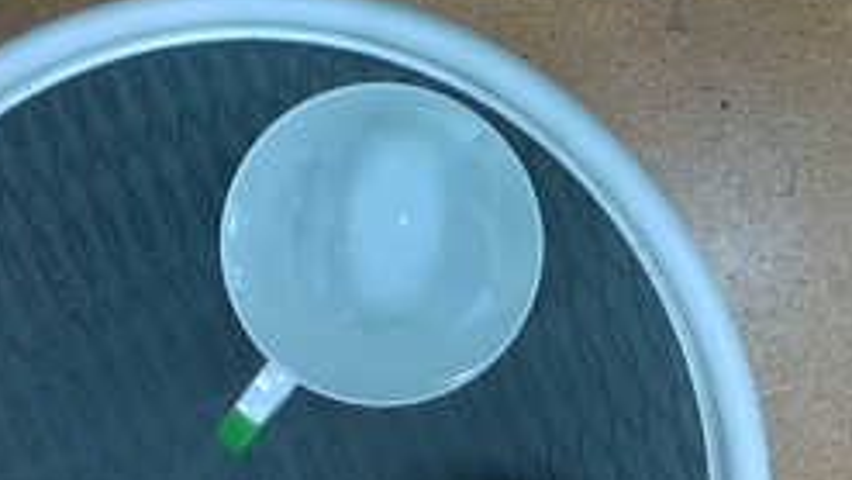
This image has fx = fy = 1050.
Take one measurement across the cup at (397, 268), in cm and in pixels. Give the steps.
Physical size ≈ 7.1 cm
Endpoints: (225, 266), (539, 271)
Size in the image = sqrt((539 - 225)^2 + (271 - 266)^2) = 314 px
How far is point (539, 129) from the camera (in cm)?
31.1
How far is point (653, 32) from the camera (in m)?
0.49
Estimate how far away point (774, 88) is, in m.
0.49
